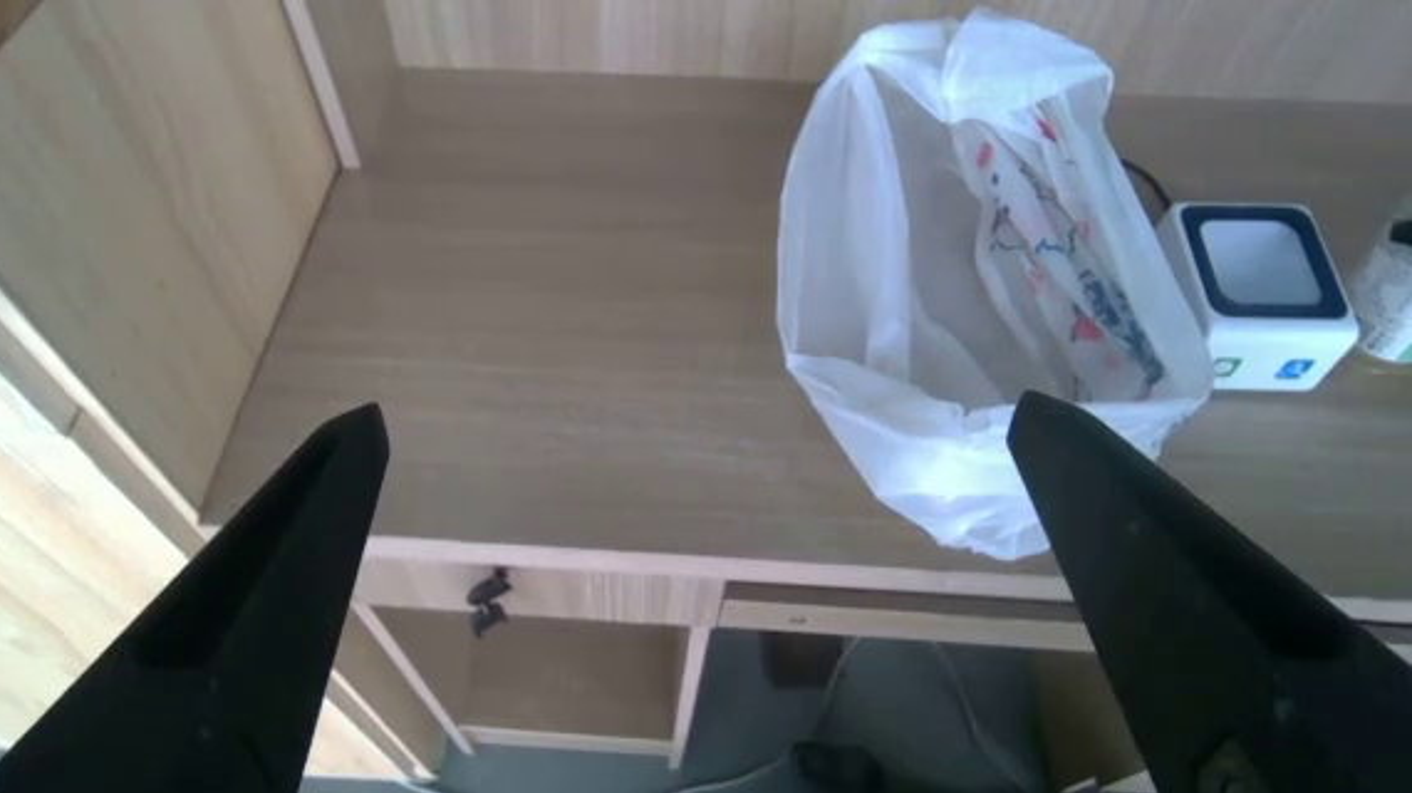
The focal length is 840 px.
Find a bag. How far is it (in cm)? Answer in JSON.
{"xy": [979, 273], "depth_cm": 53.1}
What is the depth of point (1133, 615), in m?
0.098
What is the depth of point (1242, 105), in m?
0.675
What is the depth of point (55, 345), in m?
0.352
